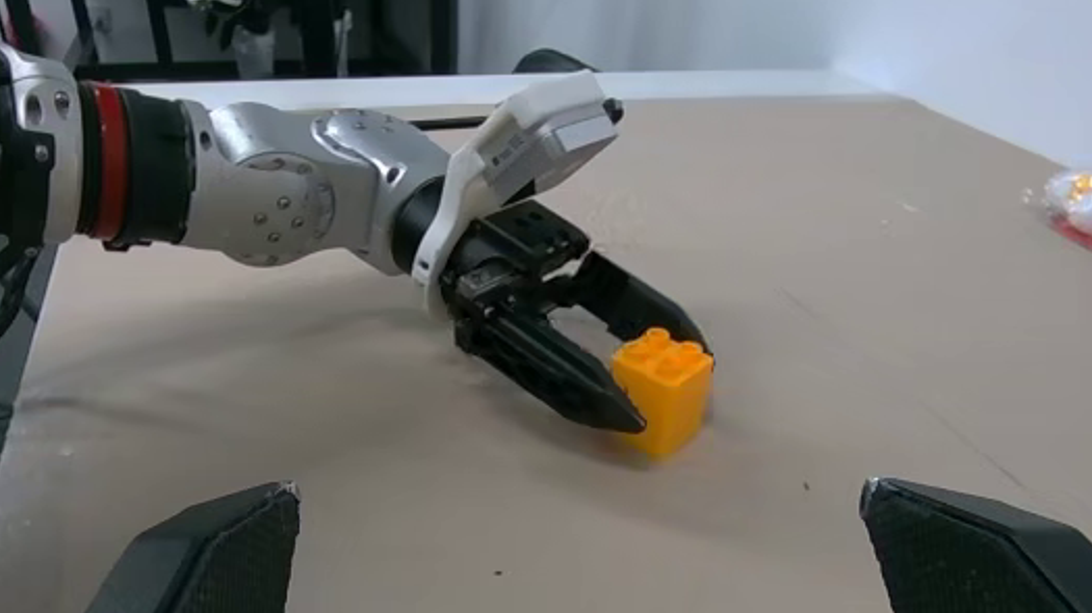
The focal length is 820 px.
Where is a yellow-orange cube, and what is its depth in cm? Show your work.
Pixel: (664, 377)
Edges: (662, 329), (662, 456)
Span in pixels = 456 - 329 = 127 px
Physical span ~ 5.1 cm
Depth = focal length * physical span / span in pixels = 820 * 5.1 / 127 = 32.9 cm
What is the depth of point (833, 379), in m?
0.392
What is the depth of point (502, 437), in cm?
33.6
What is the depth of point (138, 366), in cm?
36.6
